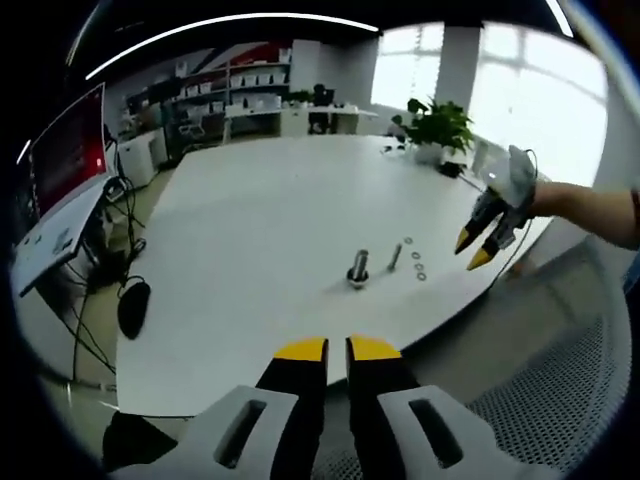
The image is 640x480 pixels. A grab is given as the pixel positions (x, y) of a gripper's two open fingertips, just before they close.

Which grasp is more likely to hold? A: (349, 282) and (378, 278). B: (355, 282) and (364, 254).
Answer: B

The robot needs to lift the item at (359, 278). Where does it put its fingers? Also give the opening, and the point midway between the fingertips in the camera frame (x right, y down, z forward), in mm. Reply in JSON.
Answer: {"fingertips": [[345, 270], [373, 267]], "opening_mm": 48, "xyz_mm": [42, 40, 327]}

